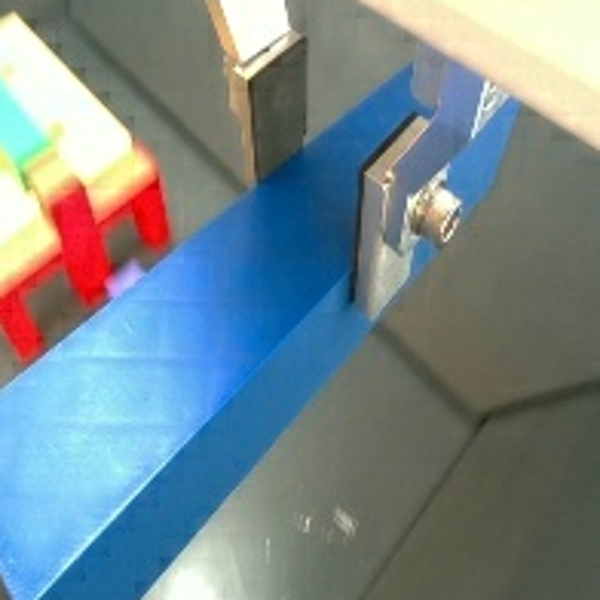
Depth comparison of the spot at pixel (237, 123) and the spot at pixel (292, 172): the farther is the spot at pixel (237, 123).
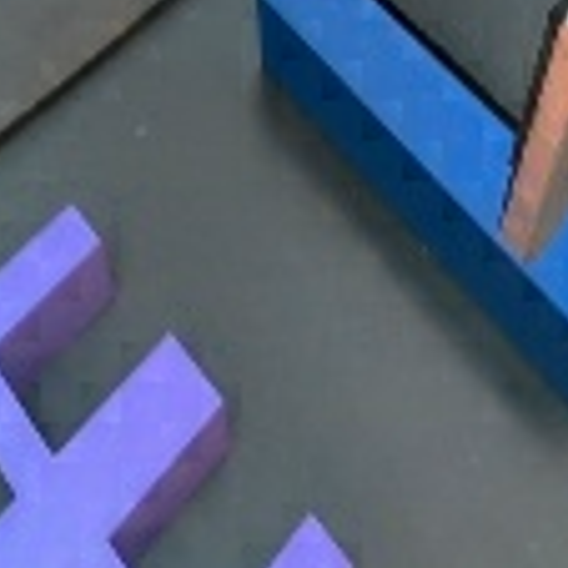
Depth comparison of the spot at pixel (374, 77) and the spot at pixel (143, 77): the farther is the spot at pixel (143, 77).
